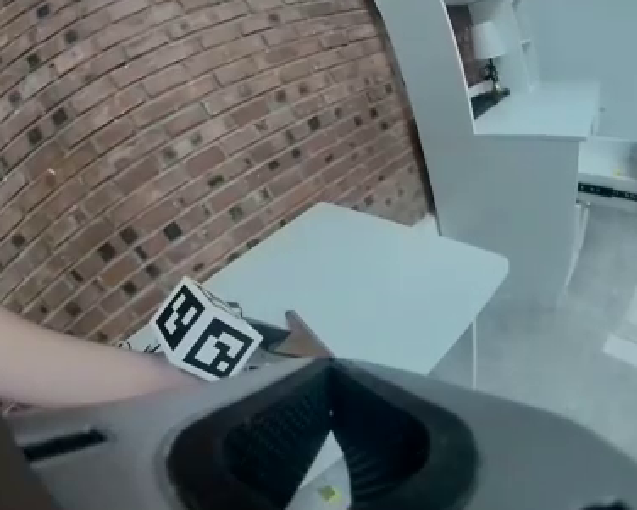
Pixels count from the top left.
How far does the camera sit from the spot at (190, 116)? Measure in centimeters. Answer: 58.3
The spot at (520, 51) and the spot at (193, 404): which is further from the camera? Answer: spot at (520, 51)
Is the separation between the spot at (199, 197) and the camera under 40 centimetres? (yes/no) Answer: No
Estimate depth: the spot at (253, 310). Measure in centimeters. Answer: 52.9
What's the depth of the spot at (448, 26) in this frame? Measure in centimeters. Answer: 53.3
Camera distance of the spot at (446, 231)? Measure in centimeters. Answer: 113.6
